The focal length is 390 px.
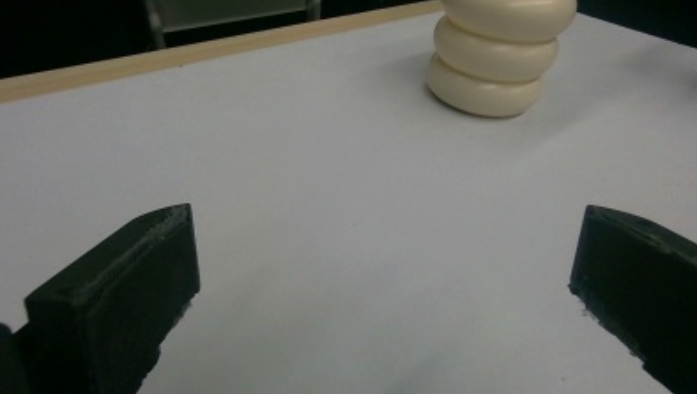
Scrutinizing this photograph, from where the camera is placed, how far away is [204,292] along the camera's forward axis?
0.187 metres

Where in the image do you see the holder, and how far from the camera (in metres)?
[496, 52], 0.289 metres

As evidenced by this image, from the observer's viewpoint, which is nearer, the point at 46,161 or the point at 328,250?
the point at 328,250

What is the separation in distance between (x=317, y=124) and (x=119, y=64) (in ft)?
0.820

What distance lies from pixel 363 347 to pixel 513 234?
0.395ft

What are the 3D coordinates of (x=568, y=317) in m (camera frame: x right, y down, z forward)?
(0.112, 0.061, 0.193)

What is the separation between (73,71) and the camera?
37.9 centimetres

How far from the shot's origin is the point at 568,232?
0.238 m

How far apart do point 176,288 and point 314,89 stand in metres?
0.291

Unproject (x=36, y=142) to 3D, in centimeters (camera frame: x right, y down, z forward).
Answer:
(-21.2, -3.7, 26.0)

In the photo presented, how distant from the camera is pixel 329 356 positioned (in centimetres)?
17.0

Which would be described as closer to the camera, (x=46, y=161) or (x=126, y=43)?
(x=46, y=161)

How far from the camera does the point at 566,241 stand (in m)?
0.232

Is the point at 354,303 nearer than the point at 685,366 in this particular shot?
No

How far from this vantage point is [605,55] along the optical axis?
46.7cm

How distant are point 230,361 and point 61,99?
0.267 metres

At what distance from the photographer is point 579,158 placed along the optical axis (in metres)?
0.299

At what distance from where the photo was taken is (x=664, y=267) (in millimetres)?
67
